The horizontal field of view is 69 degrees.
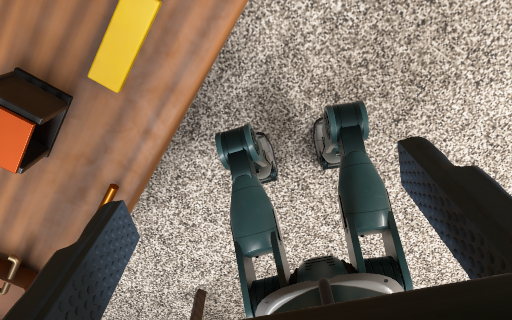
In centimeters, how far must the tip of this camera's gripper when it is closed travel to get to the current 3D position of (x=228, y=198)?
139.9

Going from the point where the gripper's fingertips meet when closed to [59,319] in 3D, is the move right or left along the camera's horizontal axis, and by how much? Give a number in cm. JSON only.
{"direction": "left", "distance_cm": 5.5}

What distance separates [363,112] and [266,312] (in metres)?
0.52

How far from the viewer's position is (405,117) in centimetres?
139.0

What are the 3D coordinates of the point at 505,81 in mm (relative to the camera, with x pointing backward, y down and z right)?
(-1331, -280, 890)

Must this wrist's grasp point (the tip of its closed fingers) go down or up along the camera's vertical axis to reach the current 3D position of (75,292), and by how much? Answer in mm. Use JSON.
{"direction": "down", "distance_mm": 27}

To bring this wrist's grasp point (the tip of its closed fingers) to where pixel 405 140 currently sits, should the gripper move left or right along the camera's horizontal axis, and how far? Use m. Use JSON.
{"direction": "right", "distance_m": 0.054}

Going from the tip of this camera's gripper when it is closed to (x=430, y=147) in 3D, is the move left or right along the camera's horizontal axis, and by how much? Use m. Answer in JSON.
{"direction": "right", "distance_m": 0.059}

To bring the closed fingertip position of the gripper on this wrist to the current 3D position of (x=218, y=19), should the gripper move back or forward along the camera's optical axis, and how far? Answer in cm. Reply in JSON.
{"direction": "forward", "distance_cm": 38.0}

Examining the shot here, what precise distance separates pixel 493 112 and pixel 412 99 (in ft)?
1.02

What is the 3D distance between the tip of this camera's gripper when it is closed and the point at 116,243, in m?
0.06

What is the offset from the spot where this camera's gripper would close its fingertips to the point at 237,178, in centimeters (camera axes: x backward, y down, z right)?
(-77.6, 3.3, -4.8)

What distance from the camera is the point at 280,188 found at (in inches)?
59.75

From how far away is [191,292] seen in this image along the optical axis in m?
1.75

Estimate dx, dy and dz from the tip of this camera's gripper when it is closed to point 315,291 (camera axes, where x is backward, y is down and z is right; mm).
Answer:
(-333, 158, 75)

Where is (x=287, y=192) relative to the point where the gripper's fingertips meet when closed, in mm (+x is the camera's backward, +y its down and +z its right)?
(-1373, 120, 127)

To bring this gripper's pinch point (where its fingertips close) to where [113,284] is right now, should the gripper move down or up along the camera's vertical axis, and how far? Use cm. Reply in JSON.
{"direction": "down", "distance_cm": 3.1}

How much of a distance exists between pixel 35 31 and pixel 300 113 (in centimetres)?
97.5

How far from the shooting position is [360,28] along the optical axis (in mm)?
1263

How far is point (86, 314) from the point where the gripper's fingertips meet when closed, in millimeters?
74
